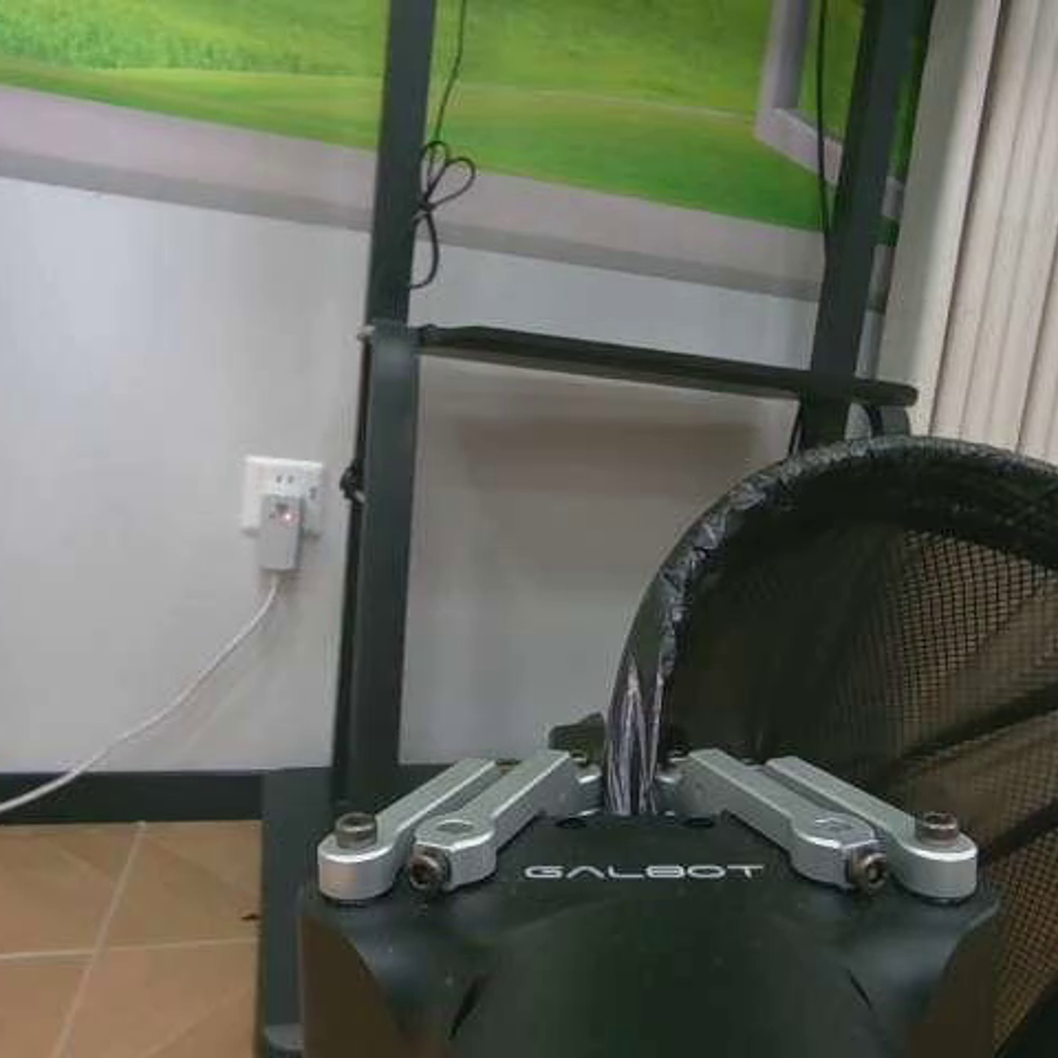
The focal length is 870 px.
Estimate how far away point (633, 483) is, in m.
1.096
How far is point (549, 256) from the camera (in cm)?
101.4
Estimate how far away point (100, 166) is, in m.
0.873
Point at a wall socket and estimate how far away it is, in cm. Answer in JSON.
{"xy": [296, 479], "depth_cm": 97.5}
